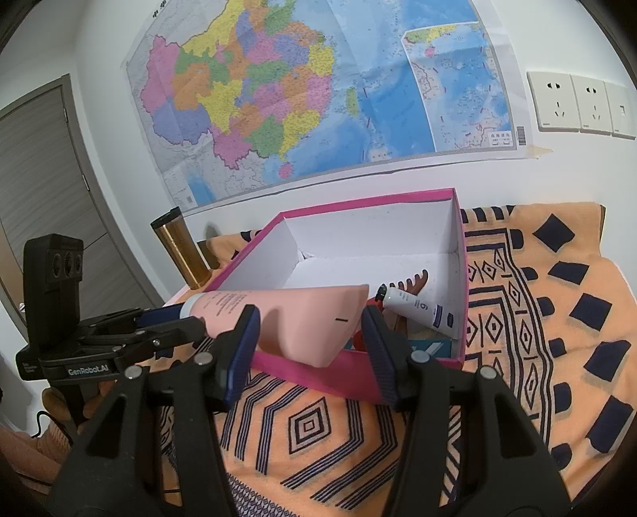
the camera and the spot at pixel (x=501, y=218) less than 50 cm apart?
Yes
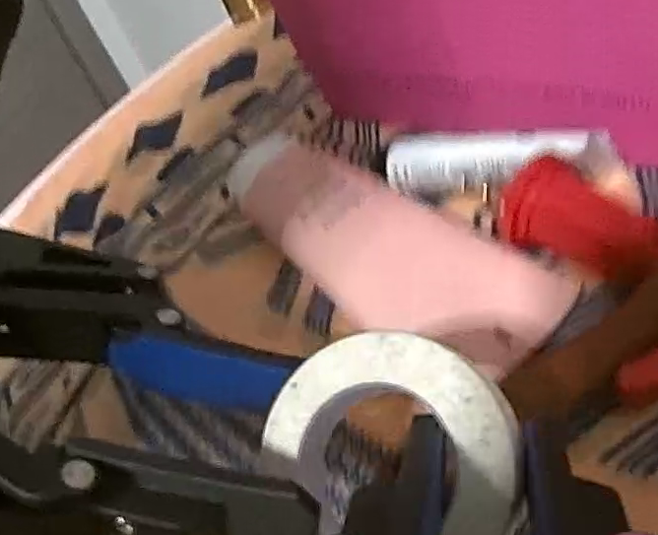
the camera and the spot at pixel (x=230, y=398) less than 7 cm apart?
No
